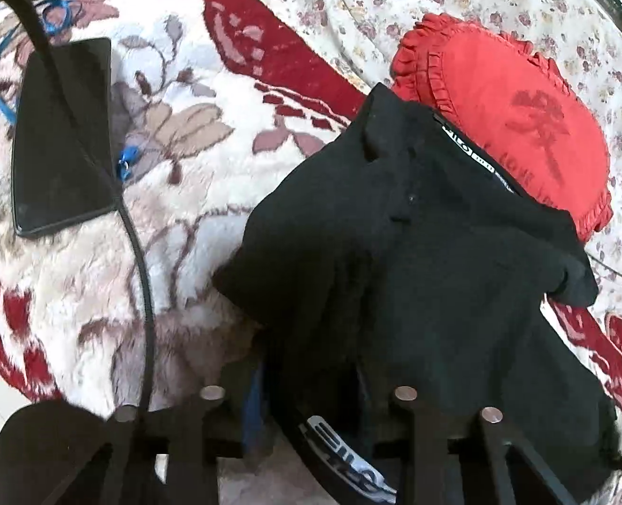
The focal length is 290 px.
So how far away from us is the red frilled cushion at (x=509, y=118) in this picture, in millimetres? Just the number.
266

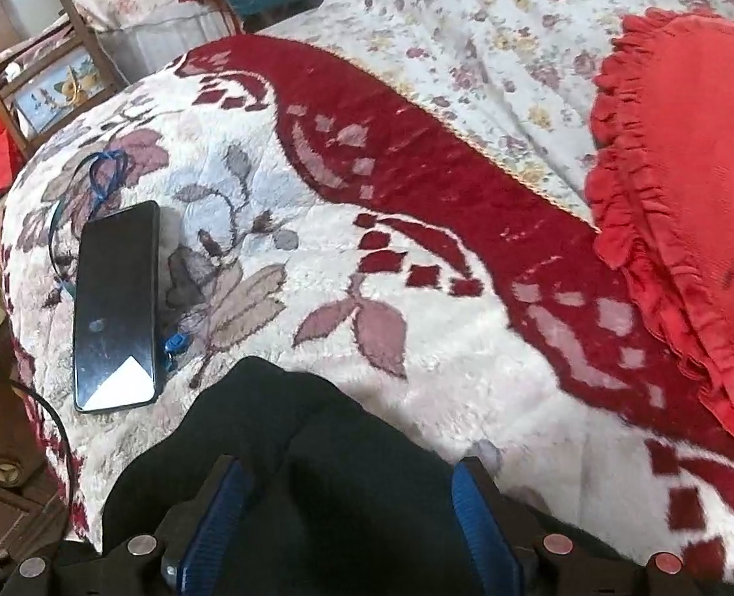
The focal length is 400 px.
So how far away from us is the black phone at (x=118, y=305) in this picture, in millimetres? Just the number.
252

